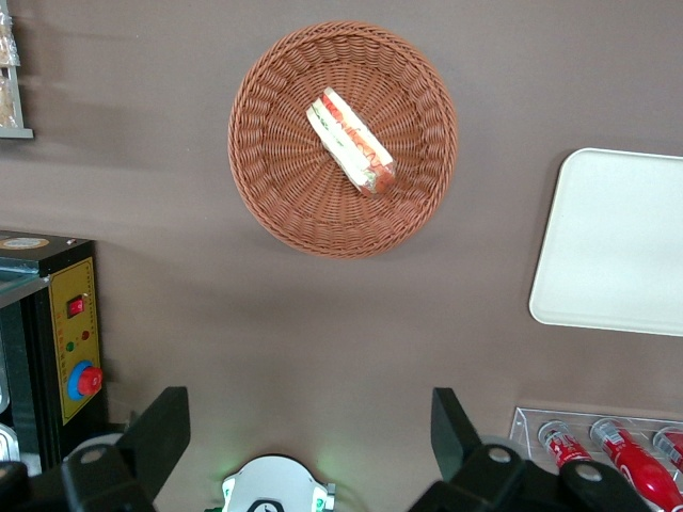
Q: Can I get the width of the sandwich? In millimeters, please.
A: 53 mm.
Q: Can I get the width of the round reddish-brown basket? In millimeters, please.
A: 292 mm.
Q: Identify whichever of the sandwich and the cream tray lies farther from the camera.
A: The cream tray.
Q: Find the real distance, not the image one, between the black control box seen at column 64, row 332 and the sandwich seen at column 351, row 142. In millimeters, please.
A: 475 mm.
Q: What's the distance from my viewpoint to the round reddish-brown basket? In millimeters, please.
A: 583 mm.
